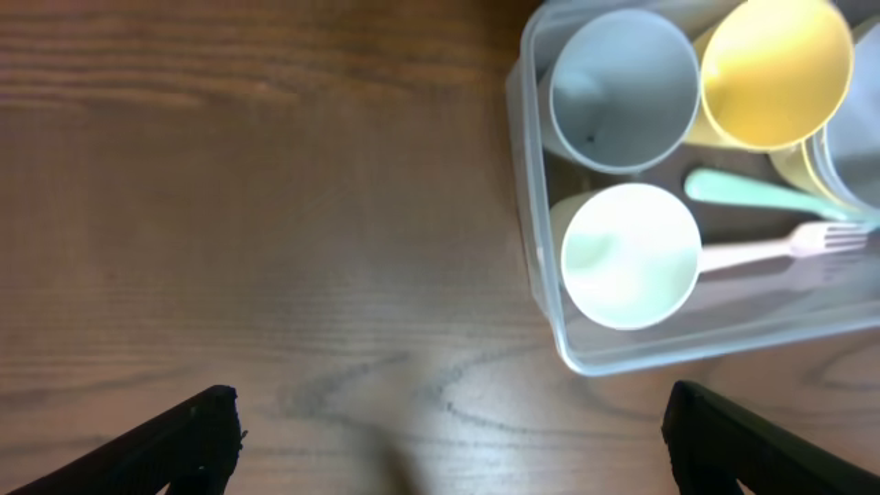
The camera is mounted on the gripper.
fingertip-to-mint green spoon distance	29 cm
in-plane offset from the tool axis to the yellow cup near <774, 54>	Right 18 cm, up 6 cm
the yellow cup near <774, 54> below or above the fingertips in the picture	Above
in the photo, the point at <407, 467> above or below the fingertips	Below
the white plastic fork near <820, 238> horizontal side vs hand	Right
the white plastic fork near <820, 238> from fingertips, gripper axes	Right 27 cm, down 6 cm, forward 22 cm
